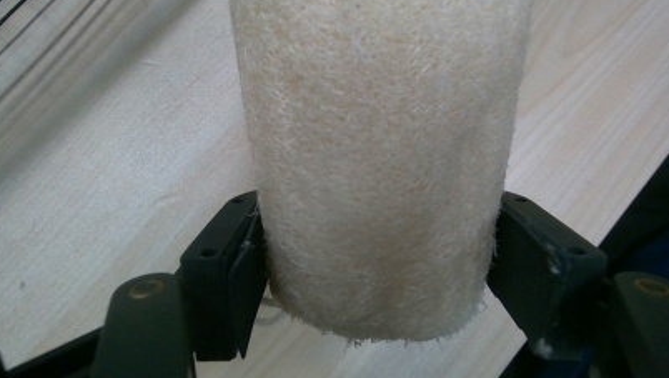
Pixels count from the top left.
direct distance the loofah @ (380,150)–the point at (634,174) ... 165 millimetres
farther one between the point at (157,109) and the loofah @ (380,150) ... The point at (157,109)
distance from camera to the point at (195,40) ... 117 millimetres
deeper of the point at (32,270) and the point at (528,305) ... The point at (32,270)
line length the point at (230,144) to the point at (195,40) ... 35 millimetres
